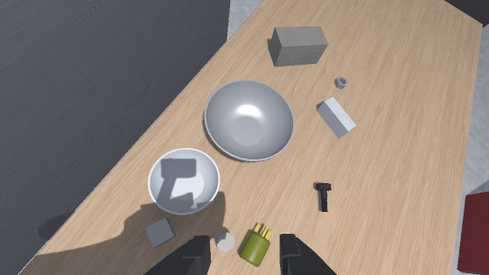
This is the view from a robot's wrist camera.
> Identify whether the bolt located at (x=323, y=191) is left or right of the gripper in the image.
right
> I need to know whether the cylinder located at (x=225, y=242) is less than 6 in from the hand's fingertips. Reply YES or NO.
NO
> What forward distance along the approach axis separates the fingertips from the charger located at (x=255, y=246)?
216 mm
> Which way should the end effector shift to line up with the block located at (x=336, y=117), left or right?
right
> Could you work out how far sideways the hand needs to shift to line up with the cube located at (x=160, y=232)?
140 mm to the left
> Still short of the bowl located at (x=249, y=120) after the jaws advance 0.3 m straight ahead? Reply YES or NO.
YES
